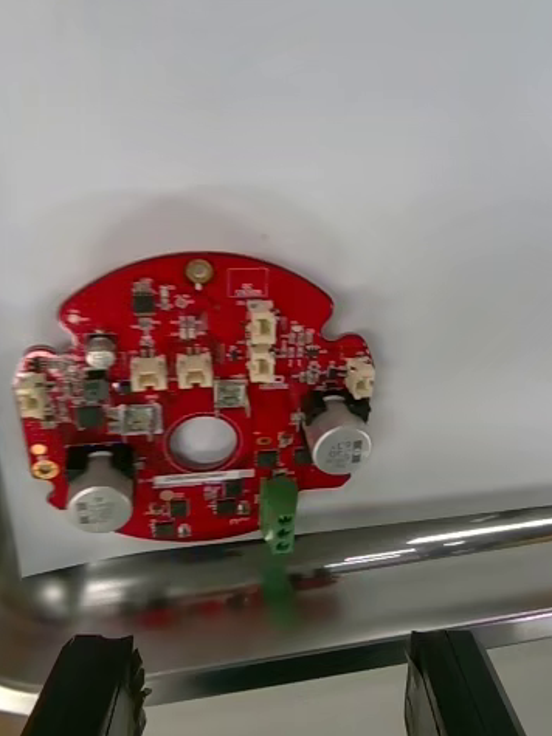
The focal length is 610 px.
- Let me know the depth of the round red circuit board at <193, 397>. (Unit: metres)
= 0.158
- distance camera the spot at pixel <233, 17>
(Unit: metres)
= 0.138
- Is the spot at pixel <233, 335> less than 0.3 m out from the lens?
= yes
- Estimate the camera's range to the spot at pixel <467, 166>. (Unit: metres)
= 0.159
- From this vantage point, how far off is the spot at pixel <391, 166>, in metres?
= 0.156
